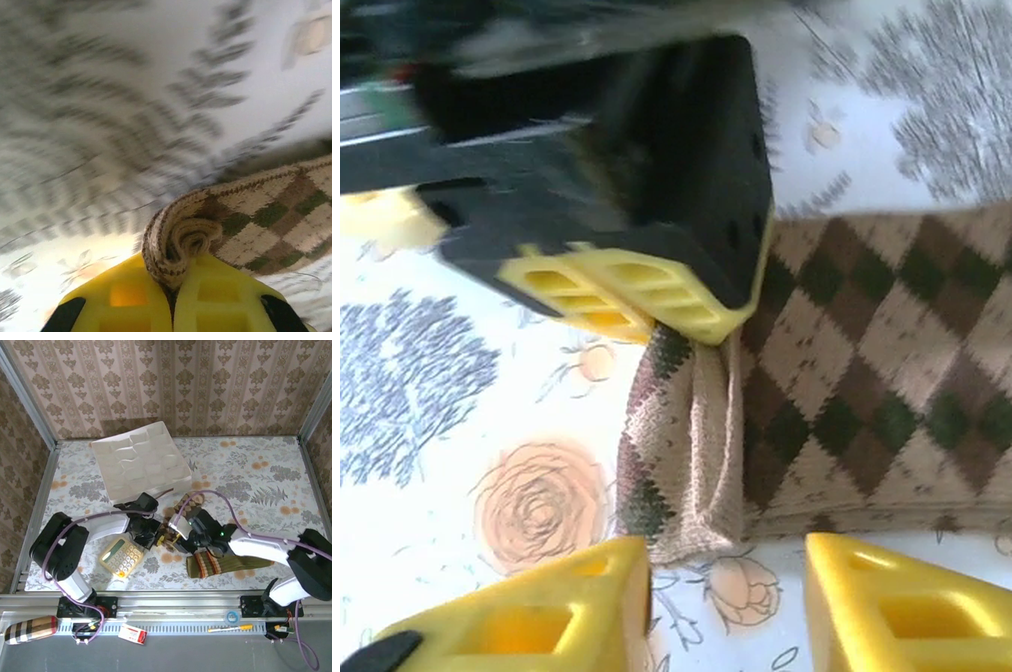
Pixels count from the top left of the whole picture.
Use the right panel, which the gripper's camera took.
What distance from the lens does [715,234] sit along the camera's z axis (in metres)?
0.099

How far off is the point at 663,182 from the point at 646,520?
0.082 meters

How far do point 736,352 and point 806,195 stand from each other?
60 mm

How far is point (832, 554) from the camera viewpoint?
0.080m

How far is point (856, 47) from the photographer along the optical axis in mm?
191

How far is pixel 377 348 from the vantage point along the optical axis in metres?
0.182

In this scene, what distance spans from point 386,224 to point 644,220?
0.117 meters

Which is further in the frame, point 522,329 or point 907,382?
point 522,329

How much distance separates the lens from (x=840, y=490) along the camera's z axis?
14.6 cm

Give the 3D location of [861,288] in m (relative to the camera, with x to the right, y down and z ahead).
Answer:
(0.051, -0.013, 0.158)

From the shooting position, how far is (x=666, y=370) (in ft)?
0.461

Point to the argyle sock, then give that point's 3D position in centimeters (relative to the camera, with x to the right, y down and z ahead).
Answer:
[911, 388], at (6.1, 1.4, 14.7)

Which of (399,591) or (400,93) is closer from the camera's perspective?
(400,93)

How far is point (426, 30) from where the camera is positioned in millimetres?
73

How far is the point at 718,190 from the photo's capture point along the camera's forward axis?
100mm

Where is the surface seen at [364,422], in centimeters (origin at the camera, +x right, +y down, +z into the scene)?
(-9.0, 2.5, 17.6)

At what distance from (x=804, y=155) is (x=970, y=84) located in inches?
2.33
